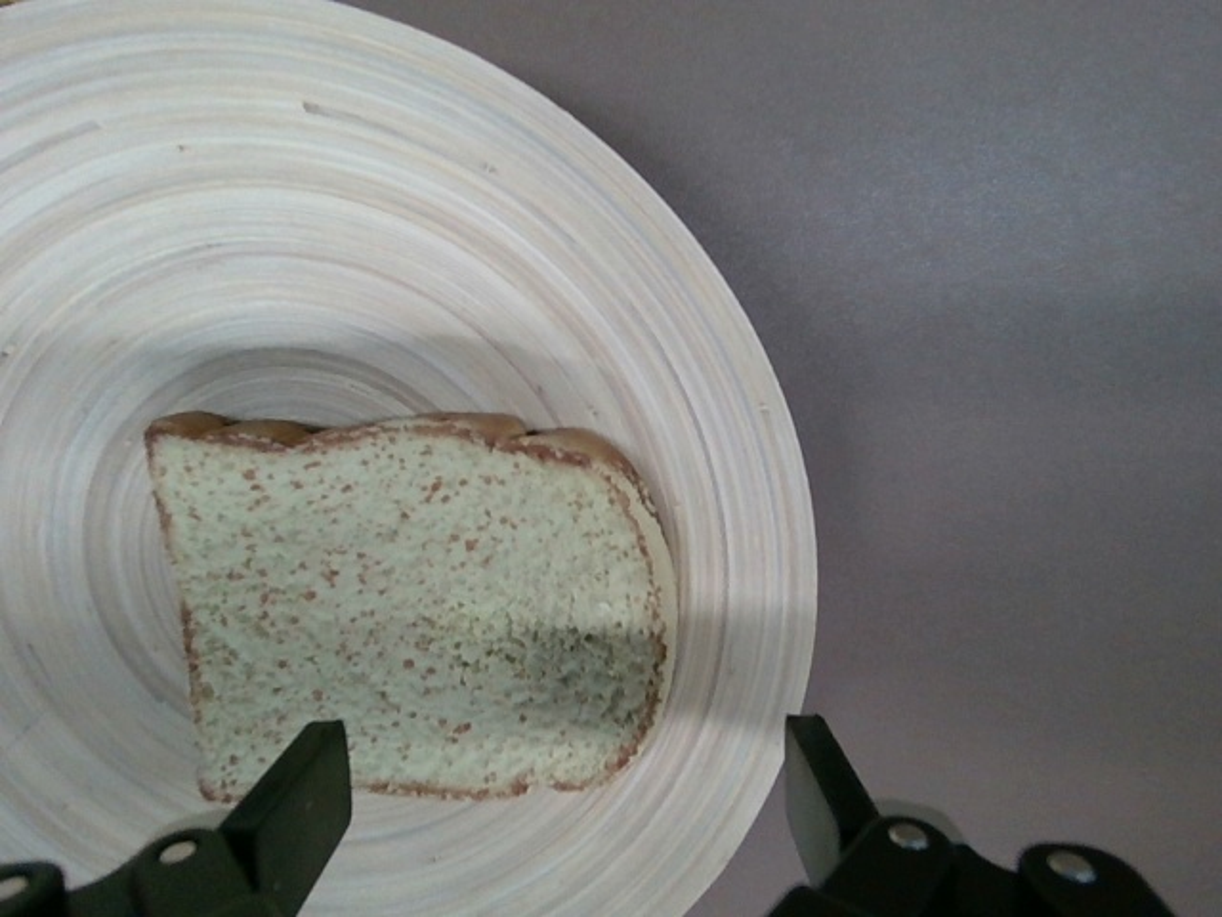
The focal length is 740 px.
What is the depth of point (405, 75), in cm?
16.5
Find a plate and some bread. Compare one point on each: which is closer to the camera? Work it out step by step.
Plate: pixel (281, 209), depth ≈ 18.6 cm
Bread: pixel (447, 583), depth ≈ 20.7 cm
Compare the depths: 18.6 < 20.7
Closer: plate
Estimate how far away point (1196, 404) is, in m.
0.215
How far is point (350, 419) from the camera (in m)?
0.211
